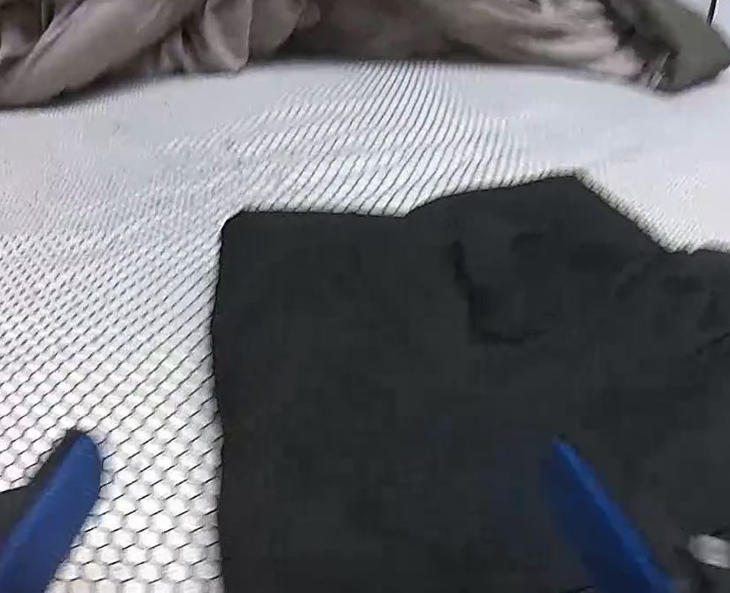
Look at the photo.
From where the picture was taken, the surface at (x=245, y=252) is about 32.9 cm away.
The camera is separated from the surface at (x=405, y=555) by 17.7 cm.
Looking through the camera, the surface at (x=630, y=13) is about 83.6 cm away.
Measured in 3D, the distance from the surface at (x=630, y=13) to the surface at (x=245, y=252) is 90.5 cm.
